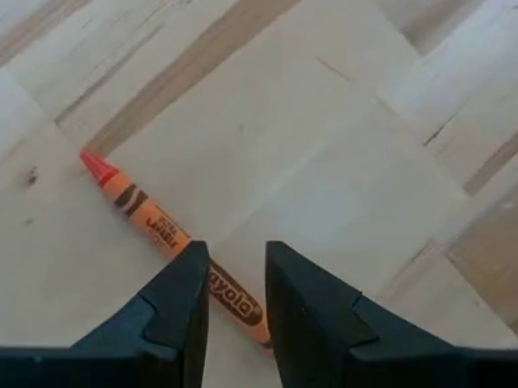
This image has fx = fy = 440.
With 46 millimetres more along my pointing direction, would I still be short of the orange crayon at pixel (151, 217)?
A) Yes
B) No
B) No
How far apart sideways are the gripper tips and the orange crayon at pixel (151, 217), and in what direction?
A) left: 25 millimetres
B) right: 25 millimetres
A) left: 25 millimetres
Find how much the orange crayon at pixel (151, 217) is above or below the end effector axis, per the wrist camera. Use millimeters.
up: 2 millimetres
